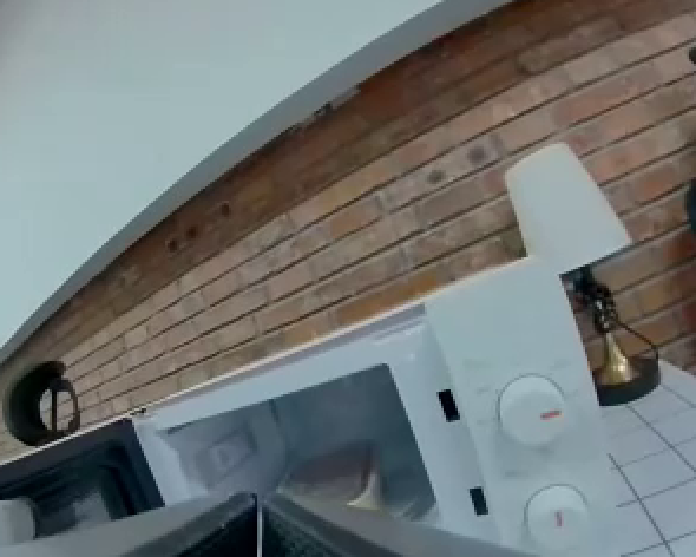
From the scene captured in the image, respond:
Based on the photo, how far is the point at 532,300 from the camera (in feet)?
0.672

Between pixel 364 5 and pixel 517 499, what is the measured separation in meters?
0.738

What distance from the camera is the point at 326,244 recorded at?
0.757 meters

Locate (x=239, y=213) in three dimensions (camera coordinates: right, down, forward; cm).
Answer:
(-25.2, -15.9, 82.0)

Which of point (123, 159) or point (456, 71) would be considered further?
point (123, 159)

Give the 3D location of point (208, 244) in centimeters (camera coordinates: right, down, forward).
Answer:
(-34.4, -9.3, 84.8)

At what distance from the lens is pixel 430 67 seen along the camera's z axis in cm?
68.8

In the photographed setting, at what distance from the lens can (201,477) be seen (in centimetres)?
39.9

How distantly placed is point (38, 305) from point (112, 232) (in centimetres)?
49.4

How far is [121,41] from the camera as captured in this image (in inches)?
30.37

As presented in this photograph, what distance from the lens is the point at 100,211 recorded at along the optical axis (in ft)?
2.577

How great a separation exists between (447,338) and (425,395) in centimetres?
5.8

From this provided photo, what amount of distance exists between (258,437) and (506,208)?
23.36 inches

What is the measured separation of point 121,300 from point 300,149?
0.712 meters

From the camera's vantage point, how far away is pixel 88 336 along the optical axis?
1.015 m

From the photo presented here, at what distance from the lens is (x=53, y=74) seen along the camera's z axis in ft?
2.878

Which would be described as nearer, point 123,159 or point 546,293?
point 546,293

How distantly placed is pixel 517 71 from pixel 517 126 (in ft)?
0.364

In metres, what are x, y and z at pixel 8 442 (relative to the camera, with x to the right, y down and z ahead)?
(-1.890, 0.910, 1.288)

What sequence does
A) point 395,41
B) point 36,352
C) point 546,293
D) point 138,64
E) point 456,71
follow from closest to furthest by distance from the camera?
point 546,293
point 395,41
point 456,71
point 138,64
point 36,352

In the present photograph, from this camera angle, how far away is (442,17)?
58.9 centimetres

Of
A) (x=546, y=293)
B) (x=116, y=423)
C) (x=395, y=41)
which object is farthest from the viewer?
(x=395, y=41)

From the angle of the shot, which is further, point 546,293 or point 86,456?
point 86,456
